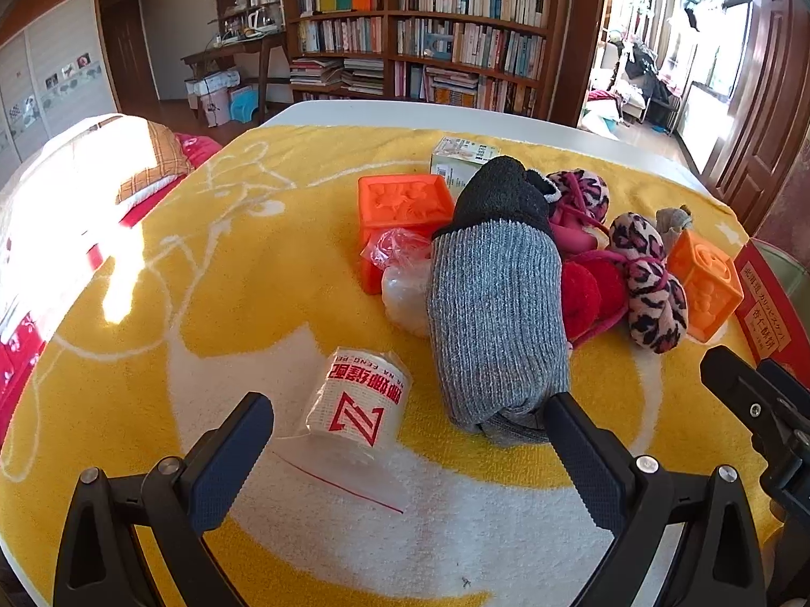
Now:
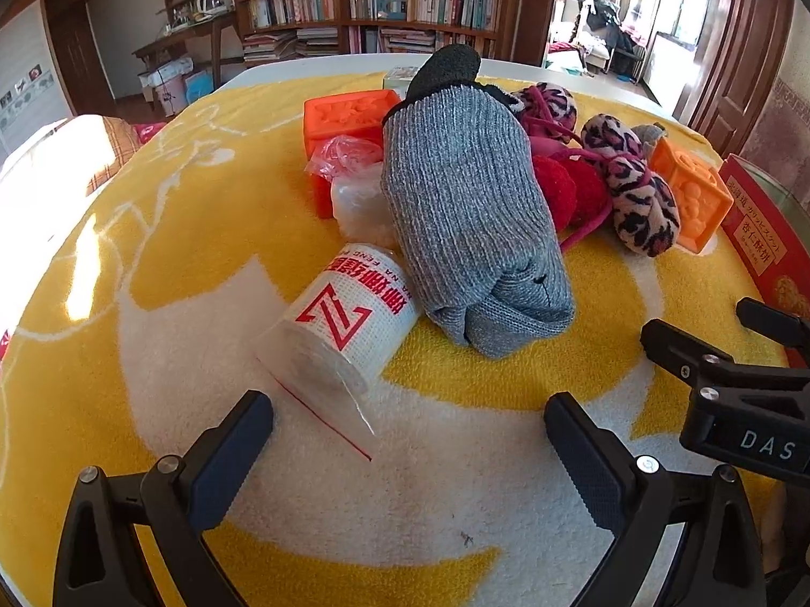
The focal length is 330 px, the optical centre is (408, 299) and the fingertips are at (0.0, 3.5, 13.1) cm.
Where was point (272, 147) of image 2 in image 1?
[323, 206]
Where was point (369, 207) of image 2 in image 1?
[414, 302]
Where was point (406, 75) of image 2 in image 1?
[453, 152]
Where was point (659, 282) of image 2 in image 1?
[661, 374]
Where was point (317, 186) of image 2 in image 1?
[368, 268]
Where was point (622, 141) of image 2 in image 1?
[646, 244]
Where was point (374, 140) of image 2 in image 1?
[423, 237]
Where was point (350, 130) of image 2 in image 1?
[402, 224]
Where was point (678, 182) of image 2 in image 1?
[694, 278]
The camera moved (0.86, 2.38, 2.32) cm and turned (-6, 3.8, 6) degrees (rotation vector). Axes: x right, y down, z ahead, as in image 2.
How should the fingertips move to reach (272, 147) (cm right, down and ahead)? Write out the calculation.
Same point in image 1: (323, 206)
Lens distortion: too large to triangulate
Estimated depth ≈ 22.3 cm
Right of the camera ≈ -10.7 cm
Down from the camera ≈ -11.9 cm
Offset = (right, down, depth) − fingertips = (-10.7, -11.9, 22.3) − (0.0, 3.5, 13.1) = (-10.7, -15.4, 9.2) cm
Between the fingers? no
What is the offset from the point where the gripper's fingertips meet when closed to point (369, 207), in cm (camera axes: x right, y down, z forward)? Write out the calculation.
Same point in image 1: (414, 302)
Lens distortion: small
Without the rotation = (414, 302) rotated by (6, -3.8, -6) degrees = (391, 268)
Shift in y = 268 − 207 = 61 px
Pixels from centre = 268 − 299 = -31 px
Depth = (focal length × move down − pixels from centre × move ahead) ÷ shift = (330 × 2.38 − (-31) × 2.32) ÷ 61 = (785.4 − (-71.92)) ÷ 61 = 857.32 ÷ 61 = 14.1 cm
Right of the camera = (x − centre x) × depth ÷ focal length = (369 − 408) × 14.1 ÷ 330 = -1.7 cm
Down from the camera = (y − centre y) × depth ÷ focal length = (207 − 299) × 14.1 ÷ 330 = -3.9 cm
Offset = (right, down, depth) − fingertips = (-1.7, -3.9, 14.1) − (0.0, 3.5, 13.1) = (-1.7, -7.4, 1.0) cm
Between the fingers? no
